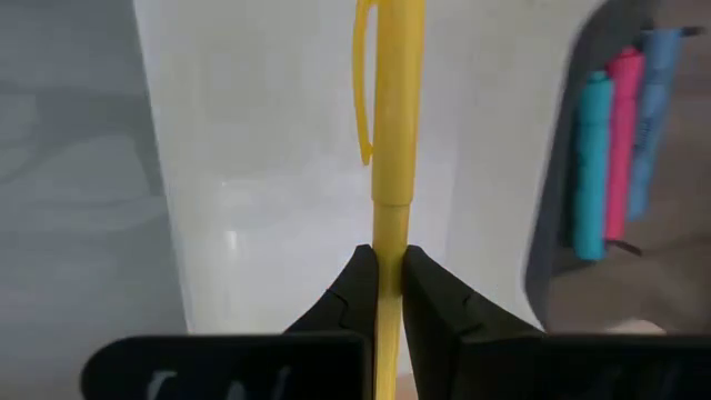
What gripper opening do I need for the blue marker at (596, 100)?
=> 0.7 inches
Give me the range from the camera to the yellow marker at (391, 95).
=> 3.3 inches
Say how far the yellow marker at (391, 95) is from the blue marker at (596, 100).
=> 6.7 inches
